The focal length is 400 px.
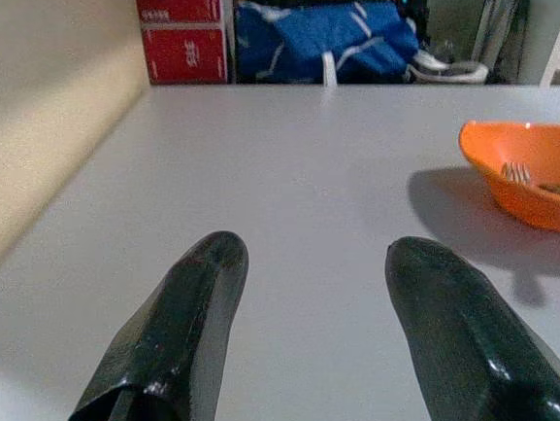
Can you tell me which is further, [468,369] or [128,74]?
[128,74]

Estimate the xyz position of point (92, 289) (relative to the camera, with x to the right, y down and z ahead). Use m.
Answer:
(-0.142, 0.060, 0.299)

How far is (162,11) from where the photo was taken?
72.0 cm

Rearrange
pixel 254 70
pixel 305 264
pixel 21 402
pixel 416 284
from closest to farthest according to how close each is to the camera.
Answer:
1. pixel 416 284
2. pixel 21 402
3. pixel 305 264
4. pixel 254 70

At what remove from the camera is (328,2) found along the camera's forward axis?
3.413 feet

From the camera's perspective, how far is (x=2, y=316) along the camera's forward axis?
276 millimetres

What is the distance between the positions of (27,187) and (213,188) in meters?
0.177

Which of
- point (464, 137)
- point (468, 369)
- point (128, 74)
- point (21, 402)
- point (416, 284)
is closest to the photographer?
point (468, 369)

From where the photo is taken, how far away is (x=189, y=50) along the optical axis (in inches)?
29.86

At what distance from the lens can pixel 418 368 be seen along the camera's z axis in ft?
0.289

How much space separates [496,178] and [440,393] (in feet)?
1.024

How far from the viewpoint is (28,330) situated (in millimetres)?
266

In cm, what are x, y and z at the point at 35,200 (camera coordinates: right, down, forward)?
(-24.3, -0.9, 39.3)

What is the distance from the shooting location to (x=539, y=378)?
0.056m

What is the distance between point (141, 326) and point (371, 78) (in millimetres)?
828

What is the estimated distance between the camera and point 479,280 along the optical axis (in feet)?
0.236

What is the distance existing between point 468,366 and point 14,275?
0.344 m

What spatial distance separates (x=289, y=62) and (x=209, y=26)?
6.46 inches

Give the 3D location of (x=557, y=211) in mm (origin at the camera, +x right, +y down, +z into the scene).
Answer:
(231, 1, 322)

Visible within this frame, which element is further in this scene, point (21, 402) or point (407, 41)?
point (407, 41)

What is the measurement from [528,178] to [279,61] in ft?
1.693

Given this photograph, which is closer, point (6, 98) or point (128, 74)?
point (6, 98)

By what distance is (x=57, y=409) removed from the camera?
8.58 inches
